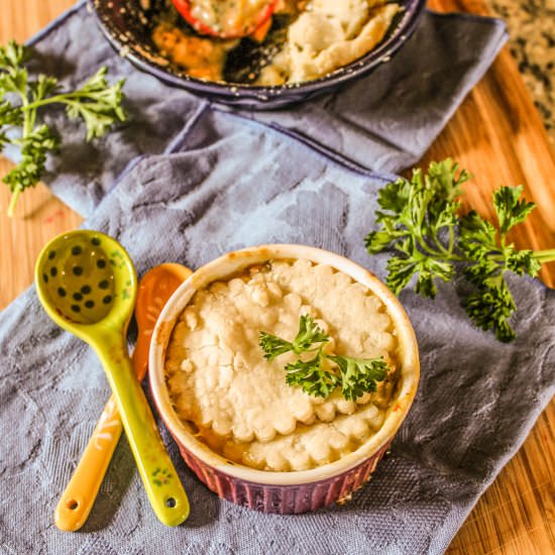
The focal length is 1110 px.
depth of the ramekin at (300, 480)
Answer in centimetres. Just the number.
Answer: 39.0
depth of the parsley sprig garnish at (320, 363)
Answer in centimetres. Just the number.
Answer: 40.5
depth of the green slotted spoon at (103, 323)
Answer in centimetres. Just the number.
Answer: 45.6
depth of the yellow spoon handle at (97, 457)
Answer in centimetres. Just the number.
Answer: 43.5
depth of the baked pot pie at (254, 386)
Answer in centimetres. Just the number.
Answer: 40.9
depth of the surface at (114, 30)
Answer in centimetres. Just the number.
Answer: 51.3
